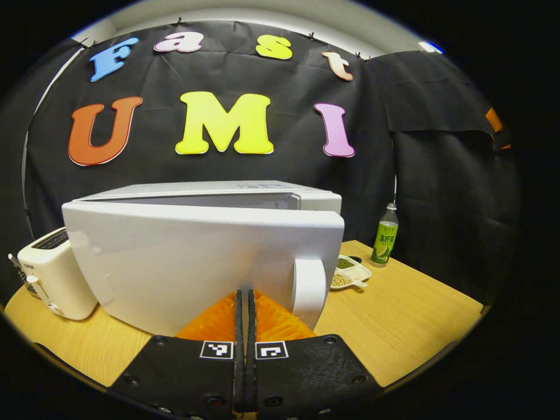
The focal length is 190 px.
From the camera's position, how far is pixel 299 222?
130 mm

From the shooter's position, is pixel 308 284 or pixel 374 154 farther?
pixel 374 154

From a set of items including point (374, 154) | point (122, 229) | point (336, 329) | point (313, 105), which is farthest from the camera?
point (374, 154)

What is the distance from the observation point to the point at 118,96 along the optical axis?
0.34 meters

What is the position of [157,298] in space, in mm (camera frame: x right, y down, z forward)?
(-117, 100, 134)

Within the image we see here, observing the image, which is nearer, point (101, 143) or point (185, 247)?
point (185, 247)

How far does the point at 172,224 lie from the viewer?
0.12 m

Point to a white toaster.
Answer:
(54, 274)

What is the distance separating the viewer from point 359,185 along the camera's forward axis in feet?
2.55

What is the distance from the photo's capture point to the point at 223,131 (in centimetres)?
55.4

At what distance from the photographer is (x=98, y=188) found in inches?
14.52

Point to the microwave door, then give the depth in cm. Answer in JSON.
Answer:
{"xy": [194, 262], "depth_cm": 12.6}

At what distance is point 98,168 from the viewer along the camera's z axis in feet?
1.18

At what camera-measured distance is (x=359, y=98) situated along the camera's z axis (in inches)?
28.65

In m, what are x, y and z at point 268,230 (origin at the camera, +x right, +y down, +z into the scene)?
(-0.008, 0.016, 0.127)

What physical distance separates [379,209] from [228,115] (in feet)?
2.68

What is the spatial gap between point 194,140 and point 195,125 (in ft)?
0.20

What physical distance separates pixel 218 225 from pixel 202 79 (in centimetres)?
71.4

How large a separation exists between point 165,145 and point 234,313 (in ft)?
1.92
